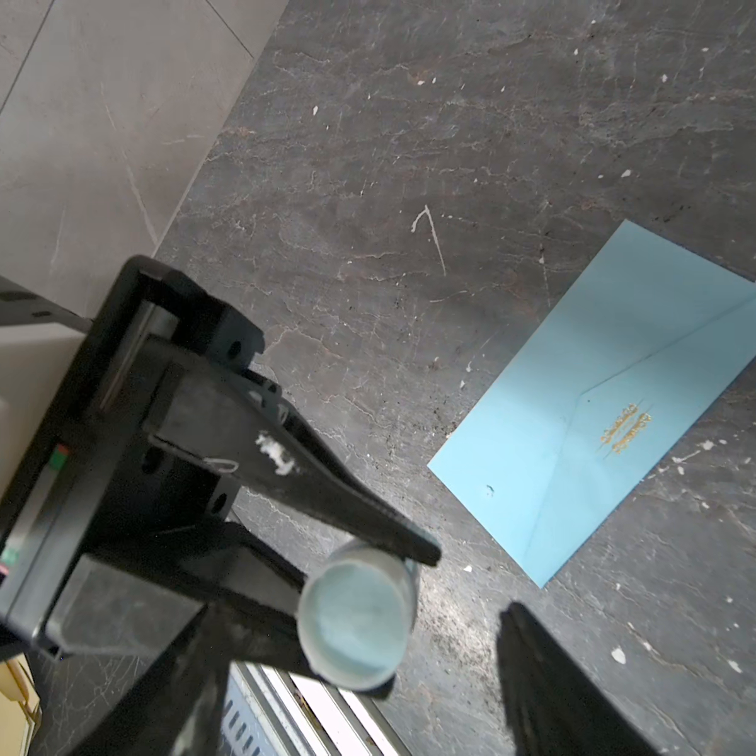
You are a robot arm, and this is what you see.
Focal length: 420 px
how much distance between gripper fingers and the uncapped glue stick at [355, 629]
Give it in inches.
0.3 in
